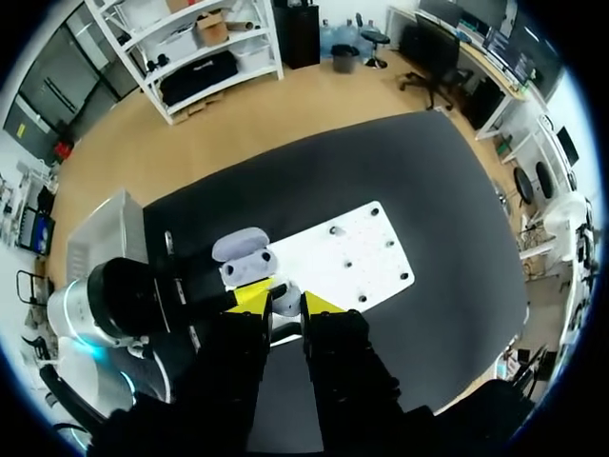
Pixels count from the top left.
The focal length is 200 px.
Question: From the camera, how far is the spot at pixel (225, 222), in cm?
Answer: 35.3 centimetres

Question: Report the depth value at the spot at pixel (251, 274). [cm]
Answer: 15.9 centimetres

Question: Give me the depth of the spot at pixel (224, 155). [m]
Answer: 1.319 metres

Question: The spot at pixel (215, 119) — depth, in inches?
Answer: 57.3 inches

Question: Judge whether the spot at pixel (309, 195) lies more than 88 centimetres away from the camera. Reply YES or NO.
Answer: NO

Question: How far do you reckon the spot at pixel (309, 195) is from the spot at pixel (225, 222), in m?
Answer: 0.160 metres

